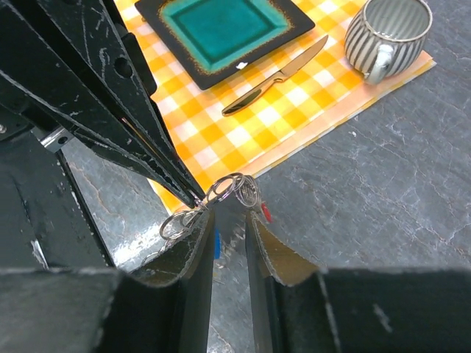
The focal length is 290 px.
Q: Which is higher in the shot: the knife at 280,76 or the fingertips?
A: the knife at 280,76
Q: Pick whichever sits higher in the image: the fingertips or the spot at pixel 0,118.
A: the spot at pixel 0,118
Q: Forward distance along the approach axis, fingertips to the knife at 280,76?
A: 11.9 in
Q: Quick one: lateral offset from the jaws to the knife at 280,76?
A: 2.8 in right
